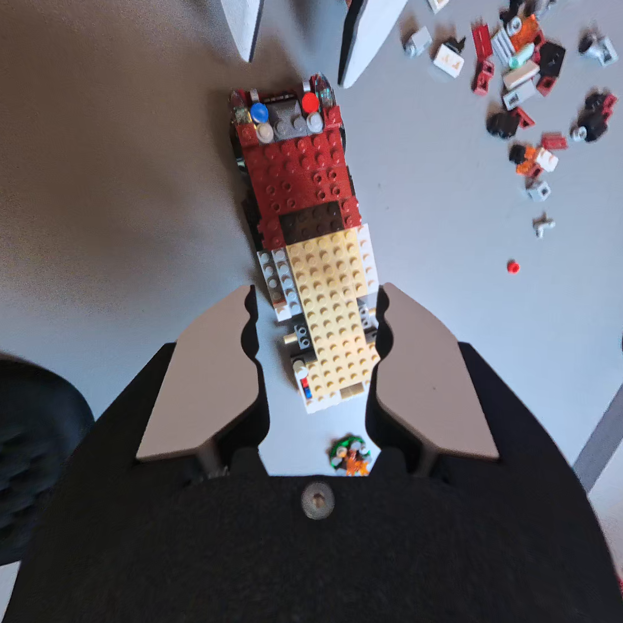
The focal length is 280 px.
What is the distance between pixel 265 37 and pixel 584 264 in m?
0.273

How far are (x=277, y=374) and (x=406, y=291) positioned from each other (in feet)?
0.349

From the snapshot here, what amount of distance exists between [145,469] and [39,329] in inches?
6.01

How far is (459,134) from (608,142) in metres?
0.120

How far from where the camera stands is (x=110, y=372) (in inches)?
6.76

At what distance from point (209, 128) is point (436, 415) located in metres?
0.168

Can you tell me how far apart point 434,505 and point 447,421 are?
0.072ft

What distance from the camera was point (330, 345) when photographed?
0.172 m

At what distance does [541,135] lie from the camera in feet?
0.592

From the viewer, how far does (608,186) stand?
0.200m

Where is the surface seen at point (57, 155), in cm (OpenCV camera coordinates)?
(-12.5, -7.7, 13.9)

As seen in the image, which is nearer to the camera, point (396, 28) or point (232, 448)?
point (232, 448)

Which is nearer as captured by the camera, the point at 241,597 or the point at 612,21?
the point at 241,597

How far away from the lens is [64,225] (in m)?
0.147

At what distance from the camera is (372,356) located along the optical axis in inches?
7.06

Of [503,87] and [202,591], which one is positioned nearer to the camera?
[202,591]

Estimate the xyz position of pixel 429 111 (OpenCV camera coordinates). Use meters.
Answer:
(0.072, -0.121, 0.164)

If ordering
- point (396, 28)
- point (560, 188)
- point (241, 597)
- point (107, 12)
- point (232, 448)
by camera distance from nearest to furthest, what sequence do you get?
point (241, 597) < point (232, 448) < point (107, 12) < point (396, 28) < point (560, 188)

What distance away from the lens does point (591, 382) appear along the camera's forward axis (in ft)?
0.831

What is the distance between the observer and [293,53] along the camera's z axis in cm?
14.4

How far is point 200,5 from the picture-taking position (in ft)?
0.434

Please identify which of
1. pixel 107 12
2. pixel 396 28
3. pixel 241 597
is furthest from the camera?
pixel 396 28

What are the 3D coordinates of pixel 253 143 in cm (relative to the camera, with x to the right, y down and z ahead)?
(-2.6, -7.6, 12.5)
